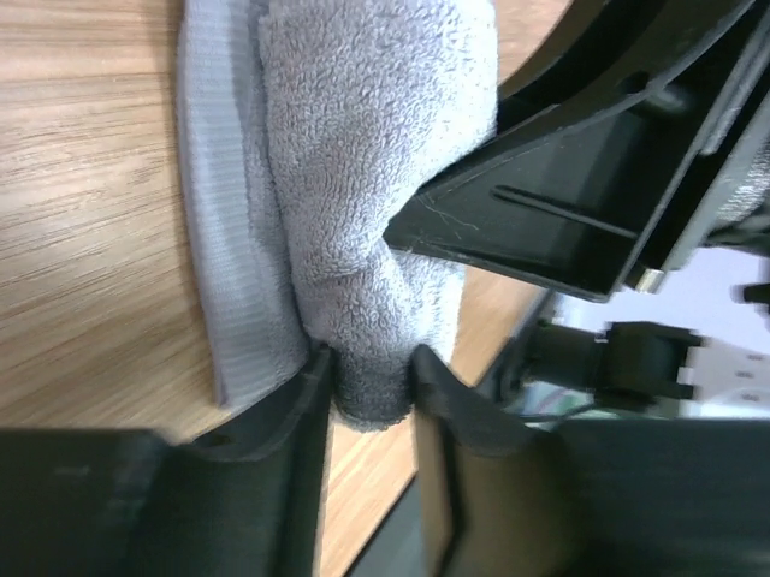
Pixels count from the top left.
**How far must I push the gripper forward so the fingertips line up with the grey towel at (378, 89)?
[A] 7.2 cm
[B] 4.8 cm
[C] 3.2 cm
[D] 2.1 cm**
[C]

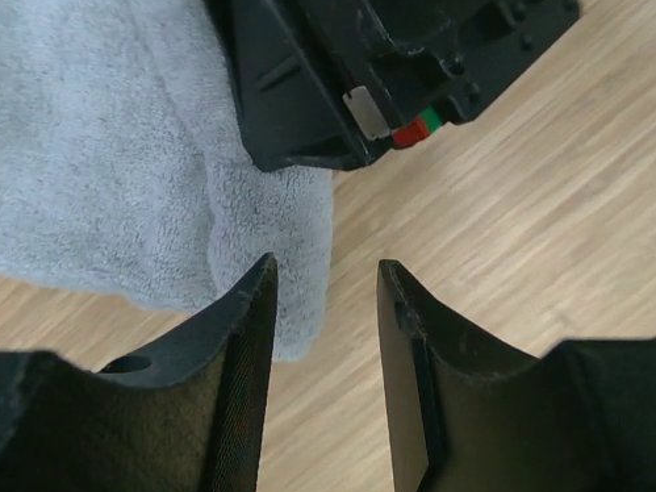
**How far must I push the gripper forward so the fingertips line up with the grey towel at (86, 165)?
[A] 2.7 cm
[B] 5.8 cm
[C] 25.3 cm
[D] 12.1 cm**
[B]

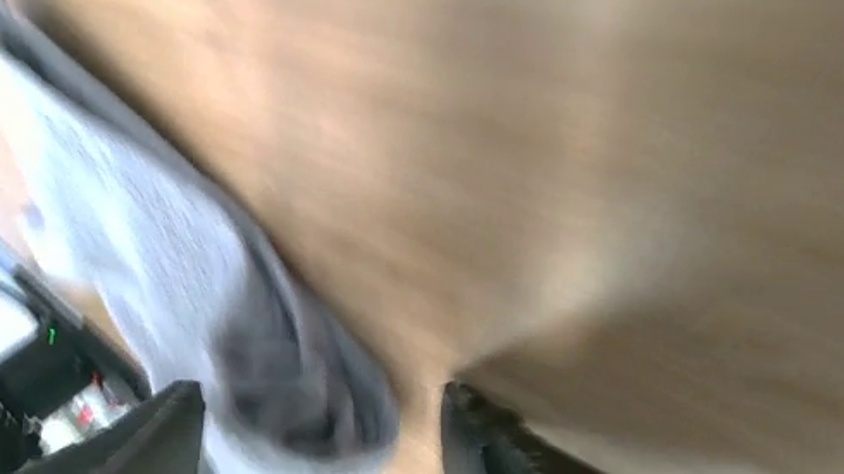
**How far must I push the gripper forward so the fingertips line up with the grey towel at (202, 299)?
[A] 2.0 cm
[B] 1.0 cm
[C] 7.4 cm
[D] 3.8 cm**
[D]

